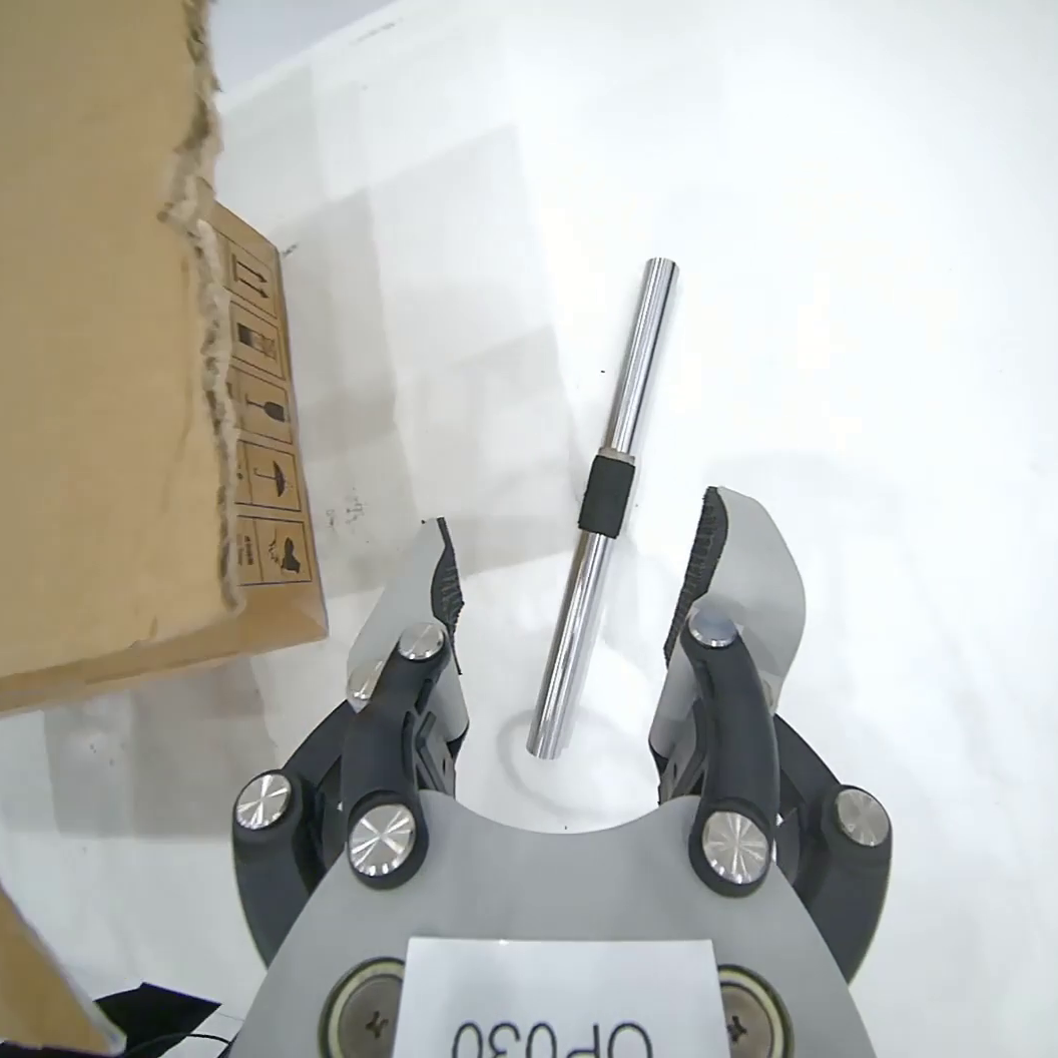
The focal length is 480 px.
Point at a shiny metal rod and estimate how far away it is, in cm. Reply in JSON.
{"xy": [623, 402], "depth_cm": 20.5}
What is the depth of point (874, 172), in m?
0.20
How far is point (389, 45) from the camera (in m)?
0.26
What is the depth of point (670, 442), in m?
0.21
